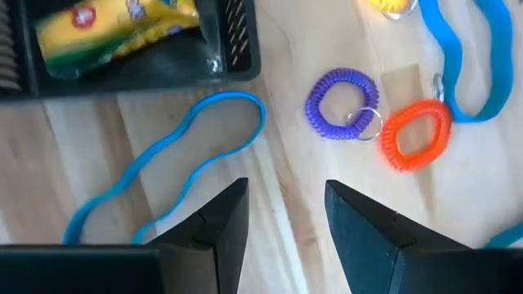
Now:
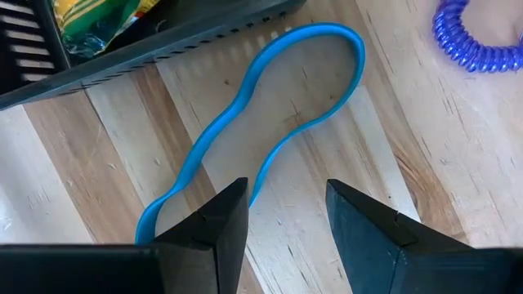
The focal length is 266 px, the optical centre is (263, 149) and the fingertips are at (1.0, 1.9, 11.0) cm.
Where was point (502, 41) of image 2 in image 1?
[340, 122]
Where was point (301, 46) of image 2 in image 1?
[227, 102]
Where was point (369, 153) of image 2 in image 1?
[263, 179]
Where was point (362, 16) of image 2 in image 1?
[267, 92]
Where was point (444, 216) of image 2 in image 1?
[304, 226]
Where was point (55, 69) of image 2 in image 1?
[21, 81]
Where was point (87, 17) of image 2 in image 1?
[73, 55]
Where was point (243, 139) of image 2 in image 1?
[177, 158]
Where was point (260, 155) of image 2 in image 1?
[187, 170]
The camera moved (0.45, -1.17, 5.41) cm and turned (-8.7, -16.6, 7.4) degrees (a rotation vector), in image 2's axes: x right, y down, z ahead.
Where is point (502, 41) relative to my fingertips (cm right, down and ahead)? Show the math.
Match in image 1: (340, 122)
Lens distortion: small
With the camera's turn undone = (340, 122) rotated by (8.7, 16.6, -7.4) degrees = (430, 56)
Shift in x = 430 - 502 = -72 px
Pixels from centre = 430 - 263 = 167 px
Depth = (focal length * move right - pixels from centre * move ahead) / shift = (266 * 0.45 - 167 * 5.41) / (-72) = (119.7 - 903.47) / (-72) = -783.77 / (-72) = 10.9 cm
Right of the camera: about 10.0 cm
Down from the camera: about -4.5 cm
Offset = (right, down, depth) - fingertips = (10.0, -4.5, 10.9) - (1.0, 1.9, 11.0) = (9.0, -6.4, -0.1) cm
Is that point where the fingertips would close? no
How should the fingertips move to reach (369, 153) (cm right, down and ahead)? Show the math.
Match in image 1: (263, 179)
Lens distortion: small
With the camera's turn undone = (263, 179) rotated by (8.7, 16.6, -7.4) degrees = (343, 133)
Shift in x = 343 - 369 = -26 px
Pixels from centre = 343 - 263 = 80 px
Depth = (focal length * move right - pixels from centre * move ahead) / shift = (266 * 0.45 - 80 * 5.41) / (-26) = (119.7 - 432.8) / (-26) = -313.1 / (-26) = 12.0 cm
Right of the camera = (x - centre x) * depth / focal length = (369 - 263) * 12.0 / 266 = 4.8 cm
Down from the camera = (y - centre y) * depth / focal length = (153 - 149) * 12.0 / 266 = 0.2 cm
Offset = (right, down, depth) - fingertips = (4.8, 0.2, 12.0) - (1.0, 1.9, 11.0) = (3.8, -1.7, 1.0) cm
Is that point where the fingertips would close? no
